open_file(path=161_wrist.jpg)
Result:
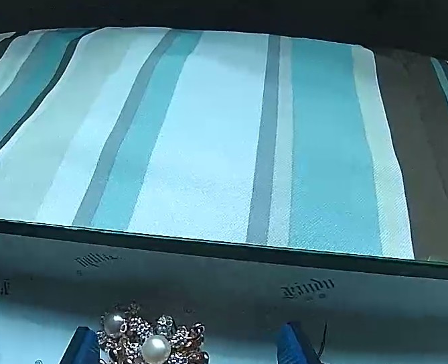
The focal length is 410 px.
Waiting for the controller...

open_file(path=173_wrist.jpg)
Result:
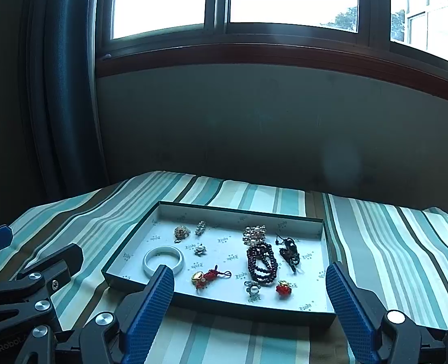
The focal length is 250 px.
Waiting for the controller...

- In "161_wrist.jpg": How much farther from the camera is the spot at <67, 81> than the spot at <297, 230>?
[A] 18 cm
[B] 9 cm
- [B] 9 cm
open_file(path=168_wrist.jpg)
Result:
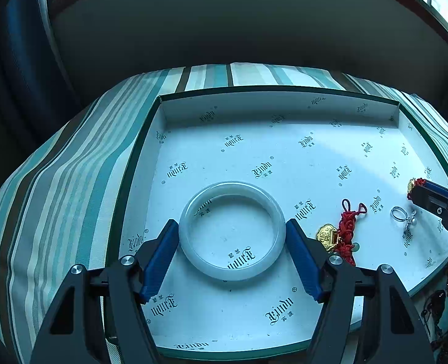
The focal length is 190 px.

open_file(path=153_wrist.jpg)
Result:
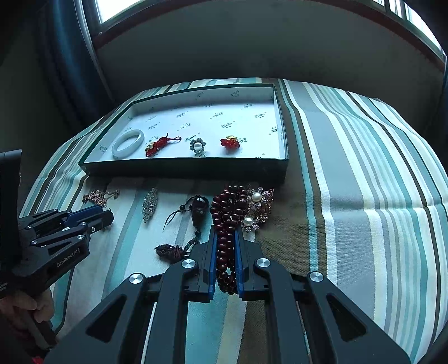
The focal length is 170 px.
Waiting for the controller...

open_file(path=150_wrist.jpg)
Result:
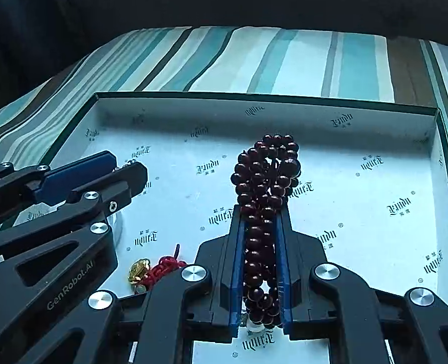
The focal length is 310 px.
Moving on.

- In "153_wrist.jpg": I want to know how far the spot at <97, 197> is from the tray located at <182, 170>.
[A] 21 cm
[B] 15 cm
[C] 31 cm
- [B] 15 cm
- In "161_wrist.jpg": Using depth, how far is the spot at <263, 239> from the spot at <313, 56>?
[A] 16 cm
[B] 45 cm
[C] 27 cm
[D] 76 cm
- [A] 16 cm
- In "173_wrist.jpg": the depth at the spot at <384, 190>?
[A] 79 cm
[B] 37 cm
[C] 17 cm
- [A] 79 cm
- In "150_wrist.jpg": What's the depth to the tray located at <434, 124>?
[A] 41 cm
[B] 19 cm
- [B] 19 cm
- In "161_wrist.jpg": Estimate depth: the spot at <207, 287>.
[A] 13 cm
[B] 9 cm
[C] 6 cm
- [A] 13 cm
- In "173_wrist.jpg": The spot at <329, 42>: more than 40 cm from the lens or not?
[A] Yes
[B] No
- [A] Yes
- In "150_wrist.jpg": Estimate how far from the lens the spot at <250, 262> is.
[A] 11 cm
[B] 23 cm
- [A] 11 cm
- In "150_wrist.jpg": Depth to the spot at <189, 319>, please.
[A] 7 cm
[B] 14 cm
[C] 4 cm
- [A] 7 cm
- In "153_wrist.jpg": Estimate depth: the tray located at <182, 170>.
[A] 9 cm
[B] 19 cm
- [B] 19 cm
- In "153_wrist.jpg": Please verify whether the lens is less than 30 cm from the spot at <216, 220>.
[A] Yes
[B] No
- [A] Yes
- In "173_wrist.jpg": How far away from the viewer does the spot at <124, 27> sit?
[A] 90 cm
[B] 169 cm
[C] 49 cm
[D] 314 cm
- [A] 90 cm
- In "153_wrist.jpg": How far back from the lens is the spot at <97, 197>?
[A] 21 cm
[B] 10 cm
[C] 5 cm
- [A] 21 cm
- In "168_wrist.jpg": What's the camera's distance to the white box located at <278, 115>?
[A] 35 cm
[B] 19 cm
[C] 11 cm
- [B] 19 cm
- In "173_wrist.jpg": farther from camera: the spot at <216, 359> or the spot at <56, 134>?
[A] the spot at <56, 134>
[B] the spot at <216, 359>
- [A] the spot at <56, 134>
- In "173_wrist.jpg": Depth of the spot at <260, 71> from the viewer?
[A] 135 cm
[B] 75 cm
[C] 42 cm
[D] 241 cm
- [B] 75 cm
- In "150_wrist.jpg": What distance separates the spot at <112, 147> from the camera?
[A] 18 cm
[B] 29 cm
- [B] 29 cm
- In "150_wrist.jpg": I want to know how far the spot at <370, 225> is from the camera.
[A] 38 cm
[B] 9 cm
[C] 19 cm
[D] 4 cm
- [C] 19 cm
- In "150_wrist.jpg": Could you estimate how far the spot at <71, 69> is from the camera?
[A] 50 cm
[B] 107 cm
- [A] 50 cm
